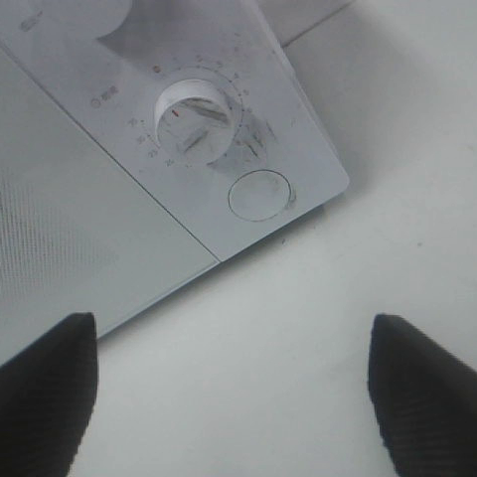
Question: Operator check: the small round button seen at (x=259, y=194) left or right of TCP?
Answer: right

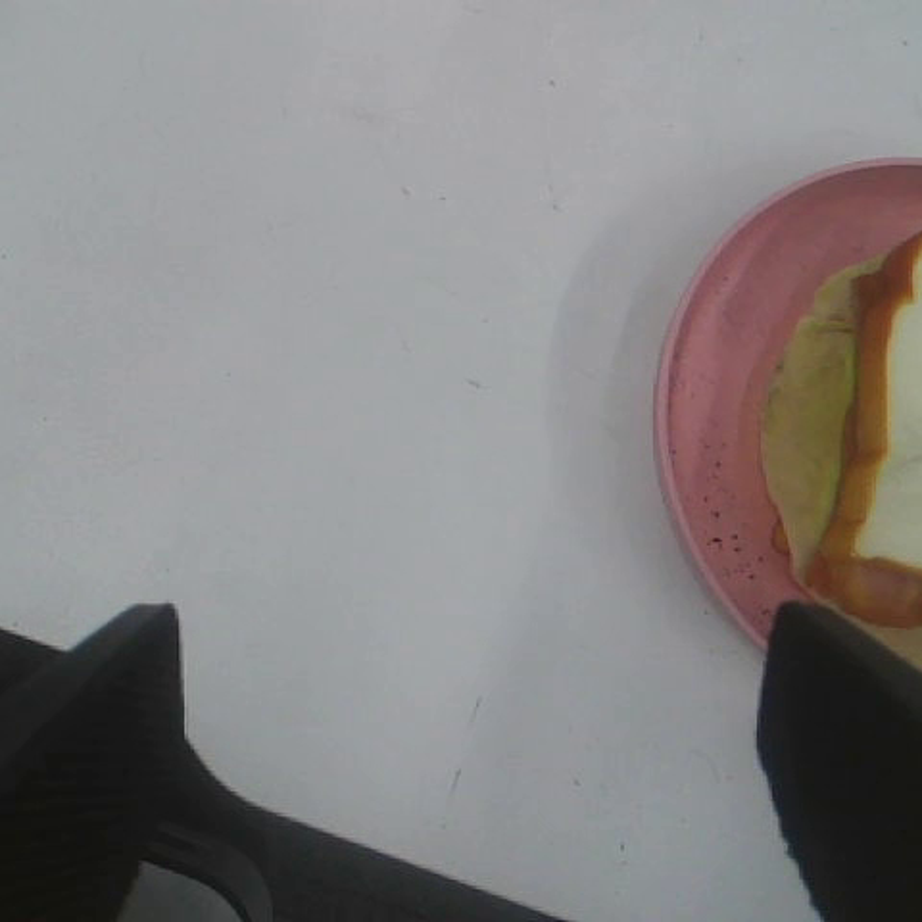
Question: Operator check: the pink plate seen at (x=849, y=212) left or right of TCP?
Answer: right

